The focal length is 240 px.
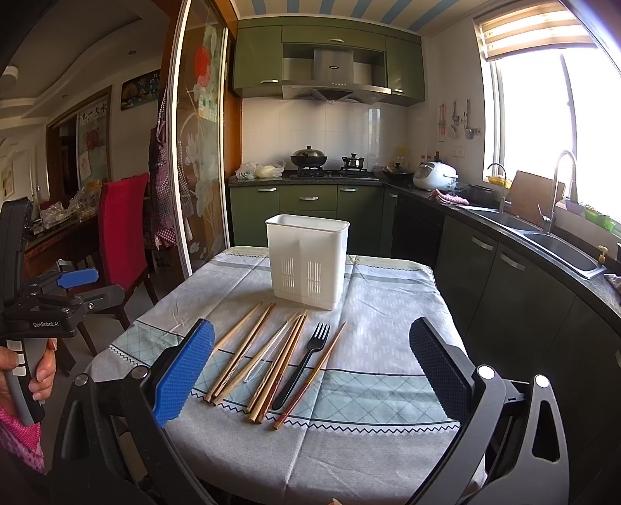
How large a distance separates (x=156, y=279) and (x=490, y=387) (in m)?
2.389

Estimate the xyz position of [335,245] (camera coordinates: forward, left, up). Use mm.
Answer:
(387, -44, 17)

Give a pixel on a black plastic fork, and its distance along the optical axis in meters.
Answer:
[305, 361], 0.324 meters

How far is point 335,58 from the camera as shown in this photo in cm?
159.5

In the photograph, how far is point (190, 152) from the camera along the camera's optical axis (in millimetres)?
1075

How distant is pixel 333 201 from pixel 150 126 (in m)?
2.245

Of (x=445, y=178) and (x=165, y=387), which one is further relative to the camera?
(x=445, y=178)

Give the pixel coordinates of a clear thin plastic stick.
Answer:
[268,357]

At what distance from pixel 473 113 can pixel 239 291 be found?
194.0 cm

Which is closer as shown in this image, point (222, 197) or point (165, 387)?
point (165, 387)

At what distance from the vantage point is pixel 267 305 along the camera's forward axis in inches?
18.03

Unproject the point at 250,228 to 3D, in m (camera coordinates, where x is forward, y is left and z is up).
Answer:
(1.963, 0.485, 0.236)

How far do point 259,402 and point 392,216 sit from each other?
67.74 inches

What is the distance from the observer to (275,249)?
0.438 metres

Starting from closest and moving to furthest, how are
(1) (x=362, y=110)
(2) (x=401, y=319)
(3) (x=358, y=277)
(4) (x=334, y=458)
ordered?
(4) (x=334, y=458) < (2) (x=401, y=319) < (3) (x=358, y=277) < (1) (x=362, y=110)

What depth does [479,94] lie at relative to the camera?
43.48 inches

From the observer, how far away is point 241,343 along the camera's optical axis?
35.9 centimetres

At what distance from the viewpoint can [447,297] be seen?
1.066 m

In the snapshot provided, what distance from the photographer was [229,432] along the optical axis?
0.213 meters
